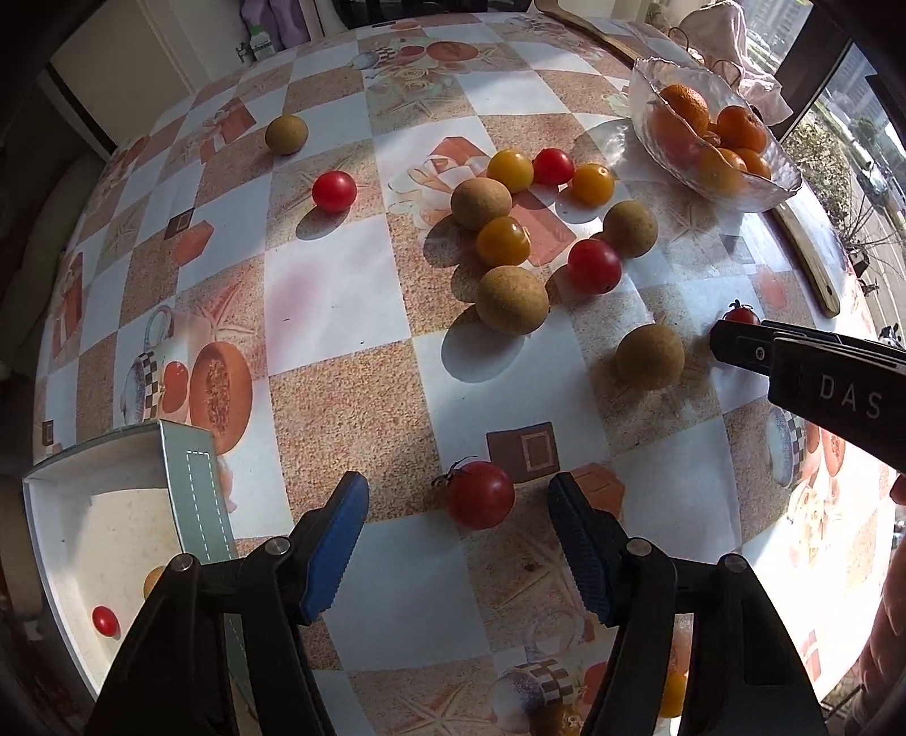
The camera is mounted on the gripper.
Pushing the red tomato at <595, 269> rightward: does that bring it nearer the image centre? No.
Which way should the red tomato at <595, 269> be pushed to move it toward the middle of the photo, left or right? Left.
